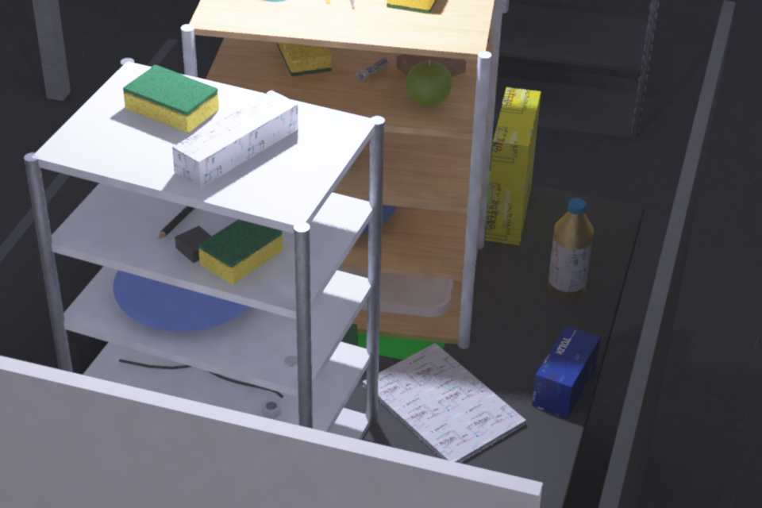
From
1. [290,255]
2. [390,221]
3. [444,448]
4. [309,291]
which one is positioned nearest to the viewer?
[309,291]

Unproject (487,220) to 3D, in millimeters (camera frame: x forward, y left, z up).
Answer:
(2669, -193, 61)

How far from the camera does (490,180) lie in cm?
261.3

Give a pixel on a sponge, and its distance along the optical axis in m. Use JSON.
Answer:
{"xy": [171, 98], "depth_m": 1.944}

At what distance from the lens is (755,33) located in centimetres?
461.5

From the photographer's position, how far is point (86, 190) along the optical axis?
103.13 inches

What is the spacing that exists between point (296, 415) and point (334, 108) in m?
0.477

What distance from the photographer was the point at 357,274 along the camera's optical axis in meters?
2.597

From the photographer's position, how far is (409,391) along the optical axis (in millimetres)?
2374

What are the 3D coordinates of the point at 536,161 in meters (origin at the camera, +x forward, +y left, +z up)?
(4.058, -0.430, 0.255)

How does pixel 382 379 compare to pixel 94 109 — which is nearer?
pixel 94 109

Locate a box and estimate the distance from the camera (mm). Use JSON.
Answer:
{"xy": [235, 138], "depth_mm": 1864}

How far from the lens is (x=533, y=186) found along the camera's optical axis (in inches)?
111.51

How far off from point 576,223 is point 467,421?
1.338ft

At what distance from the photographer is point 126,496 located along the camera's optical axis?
1.821m

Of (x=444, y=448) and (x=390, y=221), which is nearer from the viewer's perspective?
(x=444, y=448)

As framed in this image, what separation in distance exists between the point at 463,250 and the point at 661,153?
180.2 cm

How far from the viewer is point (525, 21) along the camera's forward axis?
164.84 inches

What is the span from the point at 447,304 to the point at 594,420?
2.946 feet
